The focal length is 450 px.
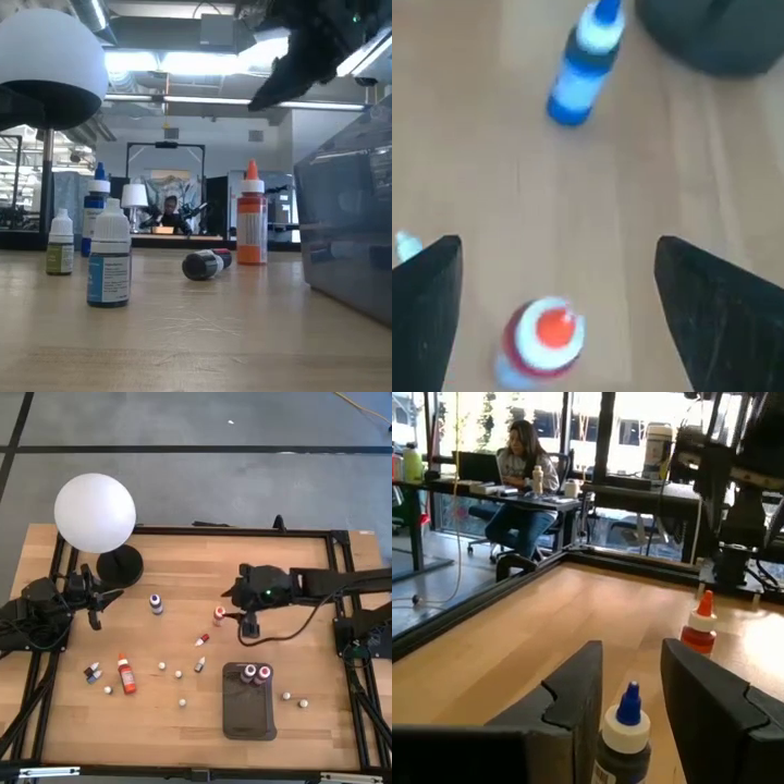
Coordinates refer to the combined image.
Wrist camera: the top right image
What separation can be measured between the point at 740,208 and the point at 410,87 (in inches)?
10.67

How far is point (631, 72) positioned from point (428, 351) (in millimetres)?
356

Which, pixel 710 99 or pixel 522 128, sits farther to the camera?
pixel 710 99

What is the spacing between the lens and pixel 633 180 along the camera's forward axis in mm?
348

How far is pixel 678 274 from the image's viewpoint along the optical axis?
9.8 centimetres

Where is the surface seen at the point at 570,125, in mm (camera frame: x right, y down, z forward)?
(-15, -54, 349)

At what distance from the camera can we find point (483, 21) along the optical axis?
0.380 m

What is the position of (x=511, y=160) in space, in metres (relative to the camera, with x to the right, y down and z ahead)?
(-0.057, -0.026, 0.325)

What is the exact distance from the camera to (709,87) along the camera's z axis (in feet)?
1.370

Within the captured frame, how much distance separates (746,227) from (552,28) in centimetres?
23.3

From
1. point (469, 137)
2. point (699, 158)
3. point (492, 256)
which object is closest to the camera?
point (492, 256)

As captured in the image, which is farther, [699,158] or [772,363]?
[699,158]

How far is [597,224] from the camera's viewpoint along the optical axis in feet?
1.055

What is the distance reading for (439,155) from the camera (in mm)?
309

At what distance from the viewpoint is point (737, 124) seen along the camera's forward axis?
1.331 ft

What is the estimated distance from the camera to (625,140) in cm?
36.3

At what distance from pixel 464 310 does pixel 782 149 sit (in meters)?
0.298
